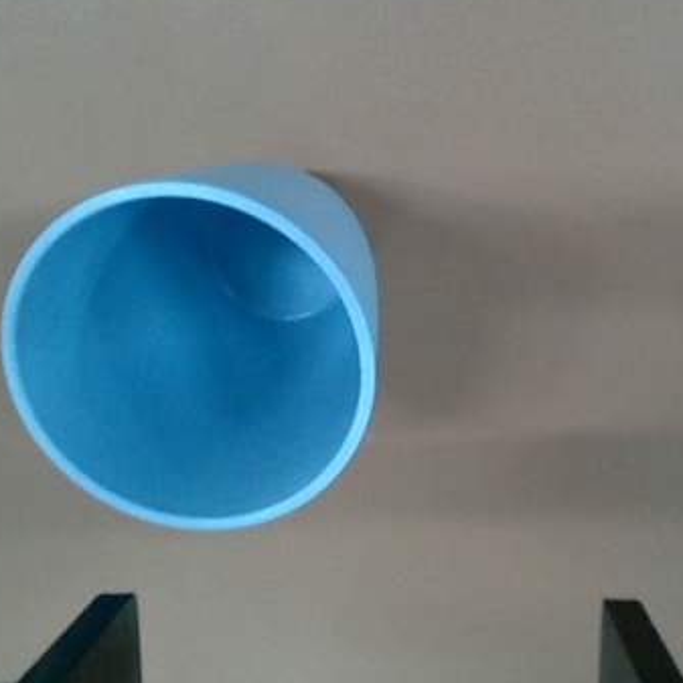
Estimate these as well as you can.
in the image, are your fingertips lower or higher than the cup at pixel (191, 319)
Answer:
Lower
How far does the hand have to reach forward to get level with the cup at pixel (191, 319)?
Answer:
About 3.4in
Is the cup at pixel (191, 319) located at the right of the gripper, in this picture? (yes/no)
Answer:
No
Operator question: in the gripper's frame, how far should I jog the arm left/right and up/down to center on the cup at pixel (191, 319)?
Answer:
Left 2.4in, up 2.1in
